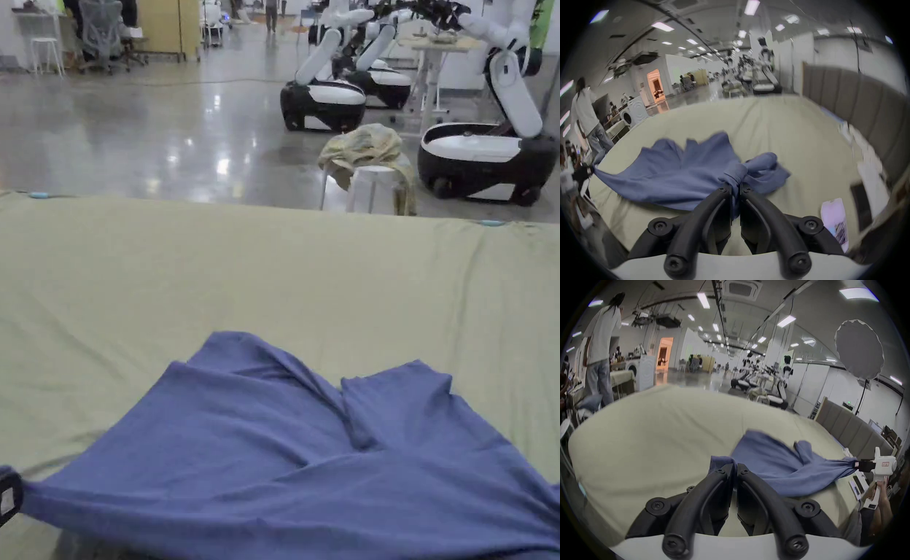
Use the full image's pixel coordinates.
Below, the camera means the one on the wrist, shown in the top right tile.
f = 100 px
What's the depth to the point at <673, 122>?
59.8 cm.
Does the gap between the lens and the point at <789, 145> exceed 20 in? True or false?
False.
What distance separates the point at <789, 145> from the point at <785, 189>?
14.8 cm.
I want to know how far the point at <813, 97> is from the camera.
66.6 cm.
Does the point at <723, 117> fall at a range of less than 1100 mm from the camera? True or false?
True.
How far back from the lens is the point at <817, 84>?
56.7 cm.
